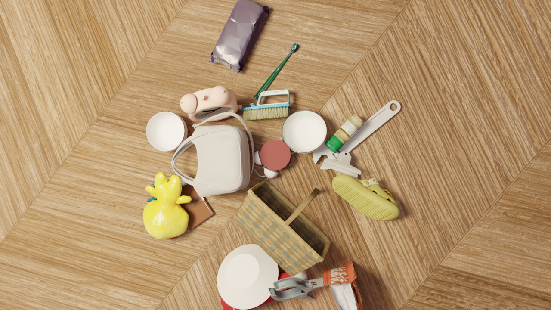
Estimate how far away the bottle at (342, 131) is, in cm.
103.5
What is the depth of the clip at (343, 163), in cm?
104.3
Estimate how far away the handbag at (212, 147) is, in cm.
105.3
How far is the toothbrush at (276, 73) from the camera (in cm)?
109.4
